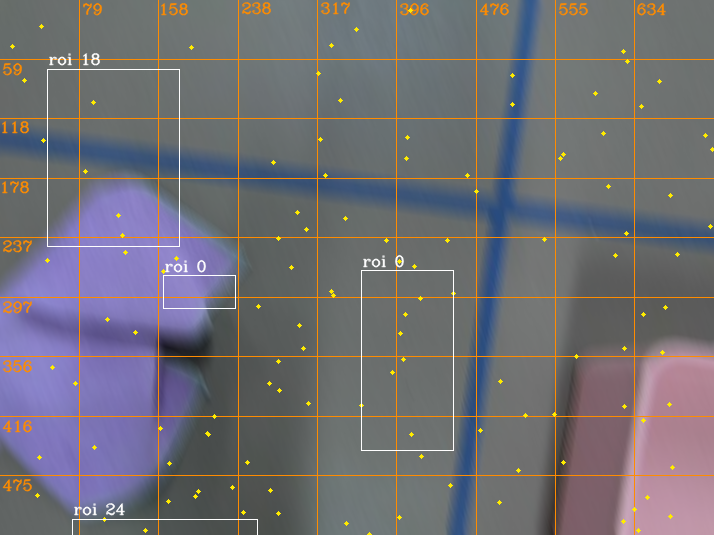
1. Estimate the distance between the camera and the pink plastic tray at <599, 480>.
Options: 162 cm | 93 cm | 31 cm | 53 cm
31 cm
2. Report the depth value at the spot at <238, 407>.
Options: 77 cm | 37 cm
37 cm
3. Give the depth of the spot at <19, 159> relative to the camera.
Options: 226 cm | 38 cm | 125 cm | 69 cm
38 cm
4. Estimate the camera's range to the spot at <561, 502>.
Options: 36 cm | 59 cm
36 cm
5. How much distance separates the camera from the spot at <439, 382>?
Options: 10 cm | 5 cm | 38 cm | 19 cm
38 cm
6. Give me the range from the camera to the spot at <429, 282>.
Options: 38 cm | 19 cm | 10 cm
38 cm
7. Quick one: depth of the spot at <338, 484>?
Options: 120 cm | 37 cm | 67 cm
37 cm
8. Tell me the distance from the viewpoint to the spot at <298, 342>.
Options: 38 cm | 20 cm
38 cm
